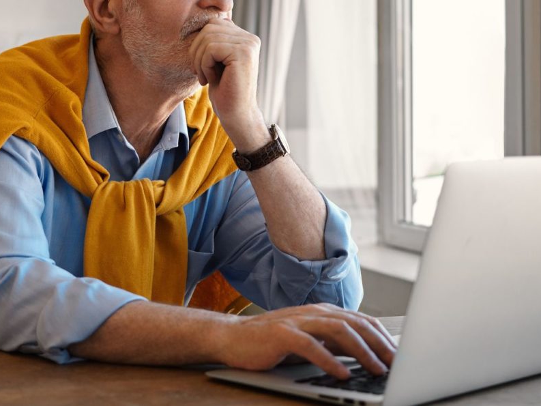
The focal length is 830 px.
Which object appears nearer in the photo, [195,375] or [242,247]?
[195,375]

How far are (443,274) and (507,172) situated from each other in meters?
0.11

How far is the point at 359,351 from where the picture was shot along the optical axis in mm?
851

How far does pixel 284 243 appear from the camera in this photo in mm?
1359

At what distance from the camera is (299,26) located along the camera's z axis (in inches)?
135

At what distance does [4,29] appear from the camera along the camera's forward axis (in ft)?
11.1

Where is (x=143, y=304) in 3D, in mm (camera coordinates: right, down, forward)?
(-150, 120, 986)

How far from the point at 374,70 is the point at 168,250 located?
67.6 inches

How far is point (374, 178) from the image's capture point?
3088 millimetres

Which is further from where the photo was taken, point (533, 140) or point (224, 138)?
point (533, 140)

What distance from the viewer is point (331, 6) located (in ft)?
10.4

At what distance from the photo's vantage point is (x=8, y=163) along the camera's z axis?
1221mm

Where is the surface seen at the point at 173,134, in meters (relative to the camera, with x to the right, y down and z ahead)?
(-0.18, -0.12, 1.52)

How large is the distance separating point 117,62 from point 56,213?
1.09 feet

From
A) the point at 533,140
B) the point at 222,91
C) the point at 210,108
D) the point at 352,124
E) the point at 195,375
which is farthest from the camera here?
the point at 352,124

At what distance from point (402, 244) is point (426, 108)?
487 mm

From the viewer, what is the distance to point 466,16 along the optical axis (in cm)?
257

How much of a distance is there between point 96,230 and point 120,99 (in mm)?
283

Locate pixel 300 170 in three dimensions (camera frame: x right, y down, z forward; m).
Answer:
(0.05, -0.05, 1.37)

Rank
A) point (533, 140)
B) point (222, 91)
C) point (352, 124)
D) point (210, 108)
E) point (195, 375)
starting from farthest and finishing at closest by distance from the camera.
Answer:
point (352, 124) → point (533, 140) → point (210, 108) → point (222, 91) → point (195, 375)

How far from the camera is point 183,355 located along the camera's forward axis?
3.02 ft

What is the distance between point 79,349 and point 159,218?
1.76 feet

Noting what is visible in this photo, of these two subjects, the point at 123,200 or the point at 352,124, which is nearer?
the point at 123,200
